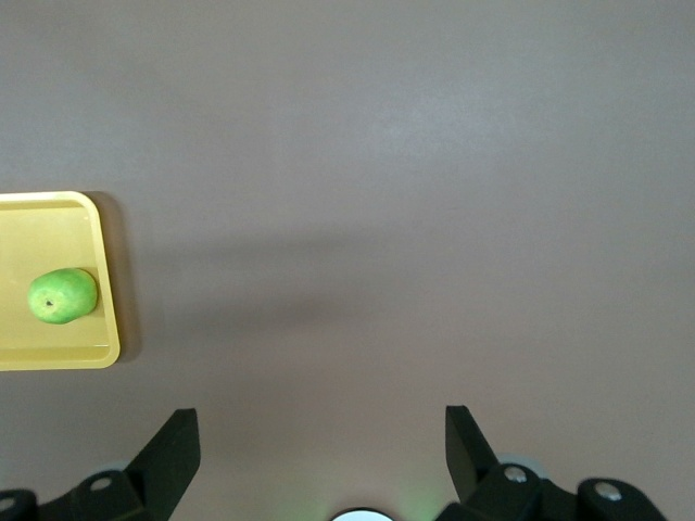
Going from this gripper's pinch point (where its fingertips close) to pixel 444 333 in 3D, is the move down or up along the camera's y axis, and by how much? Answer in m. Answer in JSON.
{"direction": "down", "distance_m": 0.046}

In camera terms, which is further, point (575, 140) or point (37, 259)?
point (37, 259)

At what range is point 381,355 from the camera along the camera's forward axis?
63.2 centimetres

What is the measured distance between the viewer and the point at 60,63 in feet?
1.86

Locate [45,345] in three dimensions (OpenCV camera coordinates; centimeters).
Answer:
(-47.7, 13.1, 65.0)

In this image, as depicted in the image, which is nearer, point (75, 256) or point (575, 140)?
point (575, 140)

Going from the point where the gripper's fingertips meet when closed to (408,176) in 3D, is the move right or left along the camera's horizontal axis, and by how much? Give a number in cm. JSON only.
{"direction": "right", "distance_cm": 9.1}

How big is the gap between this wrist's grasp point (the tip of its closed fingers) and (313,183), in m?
0.45

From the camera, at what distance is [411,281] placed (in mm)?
606

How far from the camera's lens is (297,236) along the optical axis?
60.0 cm

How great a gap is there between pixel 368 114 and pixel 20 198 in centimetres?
49.6

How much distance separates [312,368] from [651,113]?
584 millimetres

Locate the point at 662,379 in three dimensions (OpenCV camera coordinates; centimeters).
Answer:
(46.5, 17.4, 61.8)

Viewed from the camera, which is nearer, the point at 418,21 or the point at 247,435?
the point at 418,21

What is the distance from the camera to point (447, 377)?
0.63 metres

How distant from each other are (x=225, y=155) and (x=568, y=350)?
569mm

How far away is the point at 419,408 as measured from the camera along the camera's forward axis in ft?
2.12

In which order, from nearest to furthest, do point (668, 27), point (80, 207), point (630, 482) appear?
point (668, 27) < point (80, 207) < point (630, 482)

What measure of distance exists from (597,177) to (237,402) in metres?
0.62

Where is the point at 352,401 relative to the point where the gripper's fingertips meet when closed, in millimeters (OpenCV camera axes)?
(14, 155, 486)

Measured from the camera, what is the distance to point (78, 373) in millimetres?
662

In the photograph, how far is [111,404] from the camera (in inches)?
26.41

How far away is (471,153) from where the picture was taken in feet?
1.85

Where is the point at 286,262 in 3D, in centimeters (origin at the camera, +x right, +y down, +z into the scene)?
(-9.2, 0.0, 60.9)

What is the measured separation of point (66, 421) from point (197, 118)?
1.755 feet

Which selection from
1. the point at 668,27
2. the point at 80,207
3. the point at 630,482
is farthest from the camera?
the point at 630,482

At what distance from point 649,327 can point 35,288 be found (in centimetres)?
86.1
